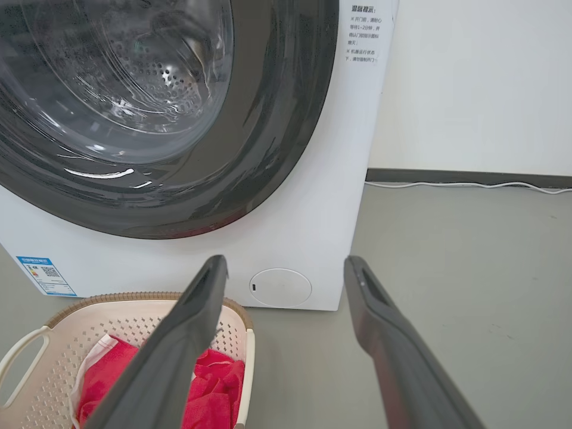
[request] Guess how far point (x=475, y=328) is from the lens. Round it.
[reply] 52 centimeters
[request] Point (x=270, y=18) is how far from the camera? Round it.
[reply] 27 centimeters
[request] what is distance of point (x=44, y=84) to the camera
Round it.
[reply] 34 centimeters
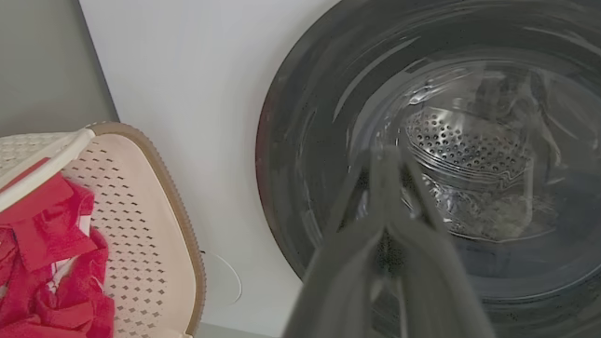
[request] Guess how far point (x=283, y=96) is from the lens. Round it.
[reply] 52 centimeters
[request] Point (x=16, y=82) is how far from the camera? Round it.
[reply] 56 centimeters
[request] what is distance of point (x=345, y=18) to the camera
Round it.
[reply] 45 centimeters
